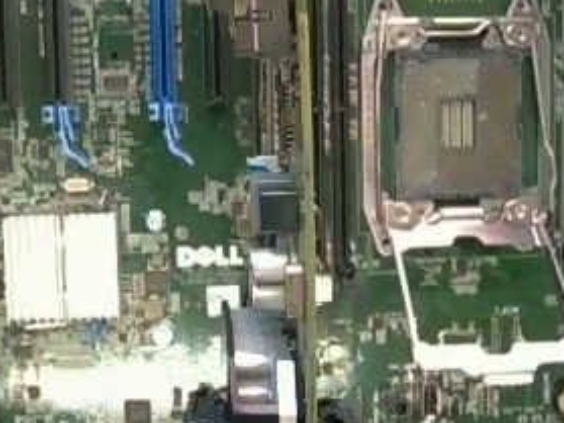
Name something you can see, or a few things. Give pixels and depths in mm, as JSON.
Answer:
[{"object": "CPU socket", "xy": [465, 122], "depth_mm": 321}, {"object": "motherboard", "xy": [69, 114], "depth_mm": 300}, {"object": "gpu", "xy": [263, 387], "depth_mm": 137}]

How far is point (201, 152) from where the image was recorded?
1.028ft

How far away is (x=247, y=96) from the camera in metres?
0.312

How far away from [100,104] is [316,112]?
0.279 feet

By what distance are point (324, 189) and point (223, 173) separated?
4.1cm

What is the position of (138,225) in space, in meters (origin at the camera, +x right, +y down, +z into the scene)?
(-0.057, 0.005, 0.314)

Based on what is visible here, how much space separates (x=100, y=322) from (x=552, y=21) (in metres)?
0.217

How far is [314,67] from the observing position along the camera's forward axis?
1.033ft

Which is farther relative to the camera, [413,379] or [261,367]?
[413,379]

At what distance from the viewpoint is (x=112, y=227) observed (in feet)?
1.008

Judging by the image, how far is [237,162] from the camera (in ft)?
1.034

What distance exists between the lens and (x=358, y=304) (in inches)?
12.83

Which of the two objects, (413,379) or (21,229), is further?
(413,379)

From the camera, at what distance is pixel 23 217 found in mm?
304

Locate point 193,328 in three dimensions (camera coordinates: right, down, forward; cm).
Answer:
(-3.6, 4.7, 32.0)

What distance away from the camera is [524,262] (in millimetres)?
330

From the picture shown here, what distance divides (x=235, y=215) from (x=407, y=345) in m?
0.087

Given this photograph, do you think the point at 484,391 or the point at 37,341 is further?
the point at 484,391
